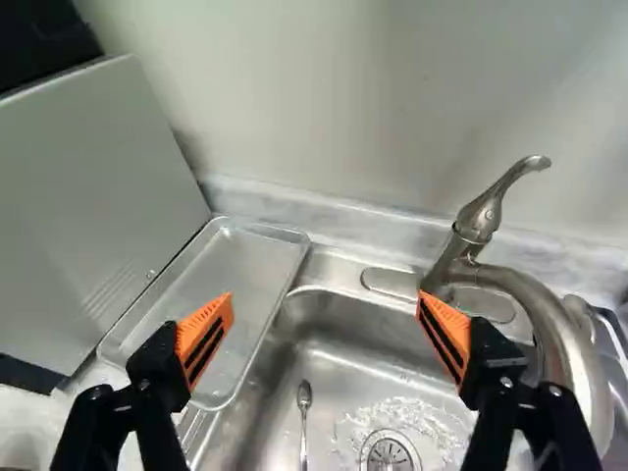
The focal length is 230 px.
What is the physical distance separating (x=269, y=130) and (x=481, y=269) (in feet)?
1.260

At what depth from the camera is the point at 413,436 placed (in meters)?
0.452

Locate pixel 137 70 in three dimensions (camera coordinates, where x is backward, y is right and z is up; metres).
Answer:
(-0.308, -0.252, 0.237)

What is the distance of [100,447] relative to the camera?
87 mm

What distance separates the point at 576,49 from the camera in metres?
0.233

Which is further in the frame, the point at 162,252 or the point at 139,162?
the point at 162,252

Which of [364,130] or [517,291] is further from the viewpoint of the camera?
[364,130]

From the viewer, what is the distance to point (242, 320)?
39.1cm

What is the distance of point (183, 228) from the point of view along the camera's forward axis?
453mm

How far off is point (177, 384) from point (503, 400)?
14.9 centimetres

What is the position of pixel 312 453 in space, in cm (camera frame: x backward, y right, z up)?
(-44.1, -2.3, -39.7)

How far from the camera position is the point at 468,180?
369mm

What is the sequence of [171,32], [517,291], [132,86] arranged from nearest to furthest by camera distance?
[517,291] → [132,86] → [171,32]

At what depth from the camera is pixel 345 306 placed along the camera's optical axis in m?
0.445

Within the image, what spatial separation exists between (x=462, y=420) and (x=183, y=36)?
82.2 centimetres

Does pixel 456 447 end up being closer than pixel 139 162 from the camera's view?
No

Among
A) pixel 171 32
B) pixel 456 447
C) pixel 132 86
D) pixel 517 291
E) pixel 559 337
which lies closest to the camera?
pixel 559 337

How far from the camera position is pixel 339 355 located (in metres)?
0.533

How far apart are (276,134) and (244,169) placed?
0.116 metres

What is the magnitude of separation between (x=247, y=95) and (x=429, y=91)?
0.272 m

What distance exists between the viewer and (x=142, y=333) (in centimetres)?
37.8

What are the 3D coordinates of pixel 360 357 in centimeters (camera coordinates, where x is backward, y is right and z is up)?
(-52.5, 8.1, -25.2)

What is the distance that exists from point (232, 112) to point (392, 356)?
1.868 feet
